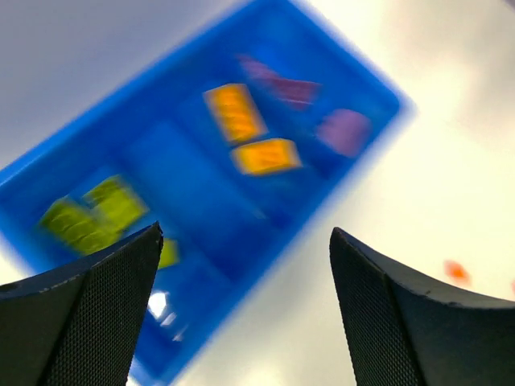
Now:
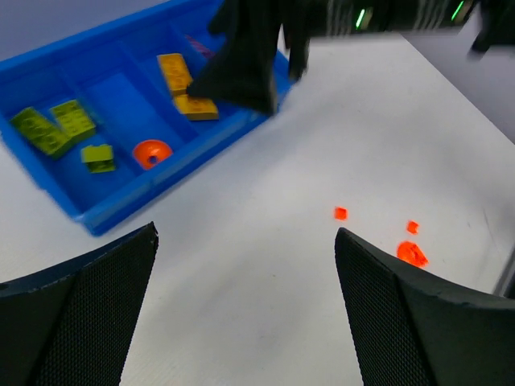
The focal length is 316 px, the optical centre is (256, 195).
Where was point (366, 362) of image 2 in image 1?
on the gripper
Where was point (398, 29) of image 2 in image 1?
moved
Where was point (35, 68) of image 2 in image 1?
[59, 157]
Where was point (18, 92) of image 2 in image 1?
[43, 189]
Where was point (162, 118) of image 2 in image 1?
[222, 178]
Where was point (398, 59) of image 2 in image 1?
[500, 35]
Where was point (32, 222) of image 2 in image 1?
hidden
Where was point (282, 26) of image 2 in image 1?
moved
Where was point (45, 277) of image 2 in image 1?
on the gripper
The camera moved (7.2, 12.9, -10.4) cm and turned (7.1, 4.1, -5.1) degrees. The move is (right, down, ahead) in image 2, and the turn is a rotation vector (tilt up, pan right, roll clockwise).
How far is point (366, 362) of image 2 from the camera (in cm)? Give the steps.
Match in image 1: it moves with the camera, so can't triangulate
Depth ≈ 10.5 cm
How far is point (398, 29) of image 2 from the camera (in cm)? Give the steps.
Match in image 1: it moved, so can't triangulate
Depth ≈ 20.6 cm
